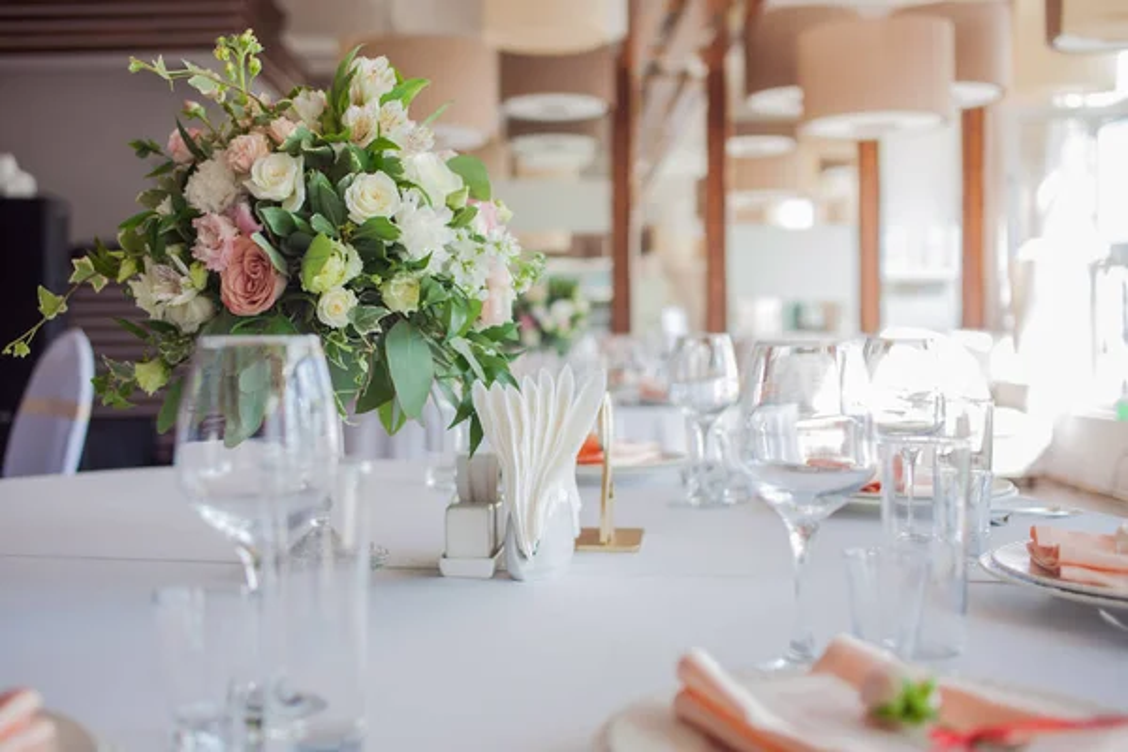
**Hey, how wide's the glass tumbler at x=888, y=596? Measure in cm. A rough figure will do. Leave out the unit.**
5

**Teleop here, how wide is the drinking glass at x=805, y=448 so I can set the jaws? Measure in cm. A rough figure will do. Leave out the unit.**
9

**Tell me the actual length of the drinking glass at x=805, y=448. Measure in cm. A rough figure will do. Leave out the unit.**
21

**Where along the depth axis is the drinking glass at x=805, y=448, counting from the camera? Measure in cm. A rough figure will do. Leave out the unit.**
112

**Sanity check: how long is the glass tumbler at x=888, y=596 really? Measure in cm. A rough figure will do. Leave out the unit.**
7

